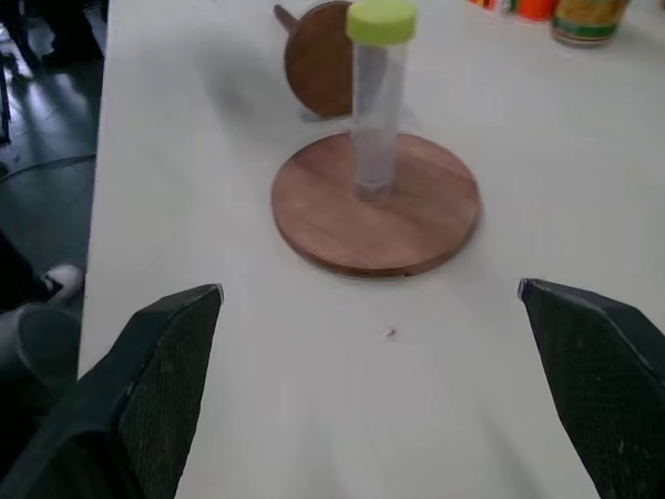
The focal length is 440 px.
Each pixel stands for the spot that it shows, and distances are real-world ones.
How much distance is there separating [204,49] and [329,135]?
0.220 meters

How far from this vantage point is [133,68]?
1.486 ft

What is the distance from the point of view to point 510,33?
49.1 centimetres

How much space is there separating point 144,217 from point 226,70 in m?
0.215

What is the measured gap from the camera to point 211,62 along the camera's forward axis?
0.455 metres

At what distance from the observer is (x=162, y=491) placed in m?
0.067

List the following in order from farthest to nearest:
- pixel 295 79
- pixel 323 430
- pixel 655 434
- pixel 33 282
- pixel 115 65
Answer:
pixel 33 282 → pixel 115 65 → pixel 295 79 → pixel 323 430 → pixel 655 434

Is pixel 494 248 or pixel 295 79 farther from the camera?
pixel 295 79

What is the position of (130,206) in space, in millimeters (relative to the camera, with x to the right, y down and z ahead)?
(-144, -30, 308)

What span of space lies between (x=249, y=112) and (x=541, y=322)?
34.4cm

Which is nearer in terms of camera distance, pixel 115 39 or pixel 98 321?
pixel 98 321

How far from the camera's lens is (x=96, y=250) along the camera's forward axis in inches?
11.10

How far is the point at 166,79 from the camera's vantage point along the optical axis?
43.4cm

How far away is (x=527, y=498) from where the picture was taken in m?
0.174

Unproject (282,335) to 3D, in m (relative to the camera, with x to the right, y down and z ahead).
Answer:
(-0.027, 0.046, 0.235)

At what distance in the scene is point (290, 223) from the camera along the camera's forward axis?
278 millimetres

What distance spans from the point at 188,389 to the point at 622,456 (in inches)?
2.88

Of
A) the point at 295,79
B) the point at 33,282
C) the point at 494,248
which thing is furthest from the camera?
the point at 33,282

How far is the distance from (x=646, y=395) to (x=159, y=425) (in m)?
0.073

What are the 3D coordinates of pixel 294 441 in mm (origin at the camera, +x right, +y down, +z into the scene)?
(-17, 88, 197)

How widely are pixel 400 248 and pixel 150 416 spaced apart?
8.36 inches

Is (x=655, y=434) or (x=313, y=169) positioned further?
(x=313, y=169)

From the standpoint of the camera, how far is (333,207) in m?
0.287
